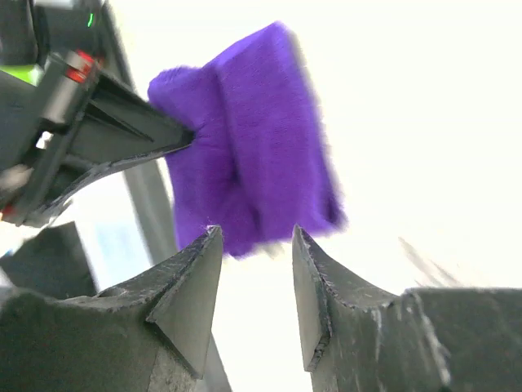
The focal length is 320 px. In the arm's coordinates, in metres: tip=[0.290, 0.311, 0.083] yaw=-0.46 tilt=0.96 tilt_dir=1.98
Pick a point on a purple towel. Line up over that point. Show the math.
Purple towel: pixel (253, 177)
Spot straight below the gripper: (349, 198)
Error right in the image ≈ -0.079 m
Error up in the image ≈ 0.000 m
Image right, in the arm's axes = (cos(yaw), sin(yaw)) = (cos(-0.46), sin(-0.46)) = (0.896, -0.444)
Image up, in the arm's axes = (-sin(yaw), cos(yaw)) = (0.444, 0.896)
Move = error right × image right + error up × image up = -0.079 × (0.896, -0.444) + 0.000 × (0.444, 0.896) = (-0.071, 0.035) m
Target = tip + move = (0.290, 0.311) + (-0.071, 0.035) = (0.219, 0.346) m
Distance to move = √((-0.071)² + 0.035²) = 0.079 m
Lined up already (within 0.02 m)? 0.079 ≥ 0.02, so no
